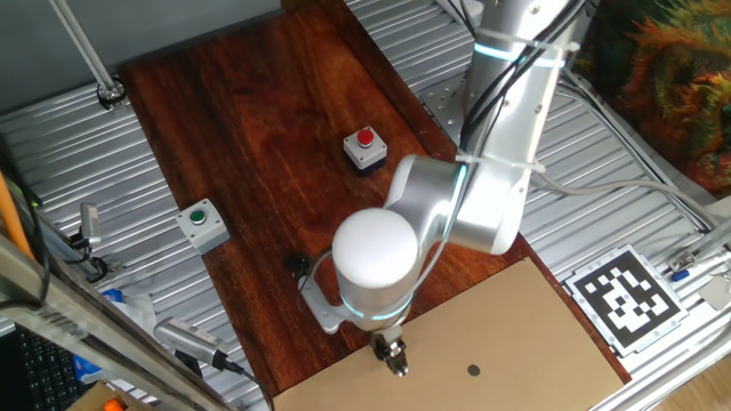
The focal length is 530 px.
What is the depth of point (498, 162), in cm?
60.1
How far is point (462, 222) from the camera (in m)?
0.63
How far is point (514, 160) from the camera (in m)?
0.60
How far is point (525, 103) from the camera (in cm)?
57.0
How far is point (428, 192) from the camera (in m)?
0.62
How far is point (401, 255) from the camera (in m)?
0.54
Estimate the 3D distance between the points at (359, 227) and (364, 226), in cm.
0.6
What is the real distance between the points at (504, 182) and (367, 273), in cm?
20.0
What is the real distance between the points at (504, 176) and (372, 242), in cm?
18.1
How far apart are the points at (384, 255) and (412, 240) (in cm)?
3.5
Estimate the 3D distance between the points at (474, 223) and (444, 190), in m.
0.05
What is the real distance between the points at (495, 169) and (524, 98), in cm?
8.6
